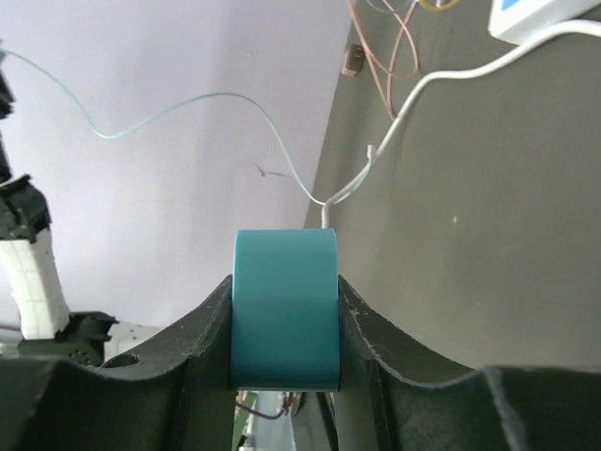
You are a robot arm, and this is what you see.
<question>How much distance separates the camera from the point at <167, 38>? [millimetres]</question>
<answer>Roughly 850 millimetres</answer>
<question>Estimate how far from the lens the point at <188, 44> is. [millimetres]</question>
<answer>Roughly 859 millimetres</answer>
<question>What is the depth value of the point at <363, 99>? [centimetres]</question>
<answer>Roughly 65.7 centimetres</answer>
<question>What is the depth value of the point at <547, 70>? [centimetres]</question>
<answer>Roughly 26.1 centimetres</answer>
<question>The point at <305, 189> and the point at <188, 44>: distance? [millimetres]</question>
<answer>Roughly 412 millimetres</answer>
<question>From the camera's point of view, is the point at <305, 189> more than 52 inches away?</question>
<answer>No</answer>
